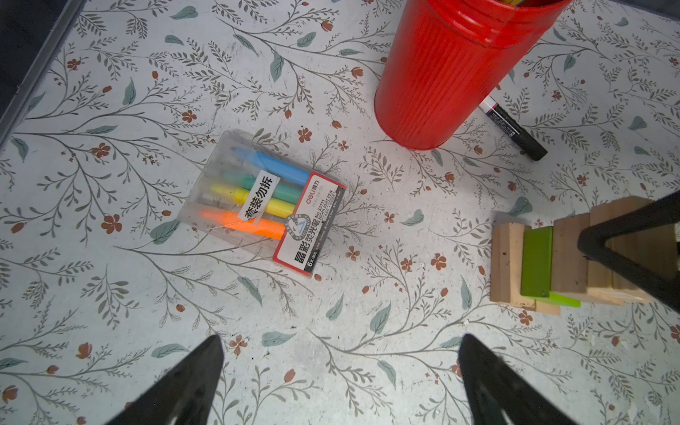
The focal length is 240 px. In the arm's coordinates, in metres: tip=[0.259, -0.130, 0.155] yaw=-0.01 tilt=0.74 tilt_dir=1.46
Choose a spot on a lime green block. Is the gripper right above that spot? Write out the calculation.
Lime green block: pixel (537, 253)
Spot straight below the gripper: (323, 310)
Gap right in the image ≈ 0.193 m
Gap up in the image ≈ 0.049 m
Image right, in the arm's axes = (cos(yaw), sin(yaw)) = (cos(-0.01), sin(-0.01)) = (1.000, -0.010)
Image up, in the arm's axes = (-sin(yaw), cos(yaw)) = (0.010, 1.000)
Move = gap right × image right + gap up × image up = 0.193 × (1.000, -0.010) + 0.049 × (0.010, 1.000) = (0.193, 0.047) m
Target = tip + move = (0.259, -0.130) + (0.193, 0.047) = (0.452, -0.083) m
Distance to move = √(0.193² + 0.047²) = 0.199 m
Lined up (within 0.02 m)? 0.199 ≥ 0.02, so no
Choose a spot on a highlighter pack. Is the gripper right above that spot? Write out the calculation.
Highlighter pack: pixel (260, 201)
Spot straight below the gripper: (323, 310)
Gap right in the image ≈ -0.064 m
Gap up in the image ≈ 0.096 m
Image right, in the arm's axes = (cos(yaw), sin(yaw)) = (cos(-0.01), sin(-0.01)) = (1.000, -0.010)
Image up, in the arm's axes = (-sin(yaw), cos(yaw)) = (0.010, 1.000)
Move = gap right × image right + gap up × image up = -0.064 × (1.000, -0.010) + 0.096 × (0.010, 1.000) = (-0.063, 0.097) m
Target = tip + move = (0.259, -0.130) + (-0.063, 0.097) = (0.196, -0.033) m
Distance to move = √((-0.063)² + 0.097²) = 0.116 m
Lined up (within 0.02 m)? 0.116 ≥ 0.02, so no
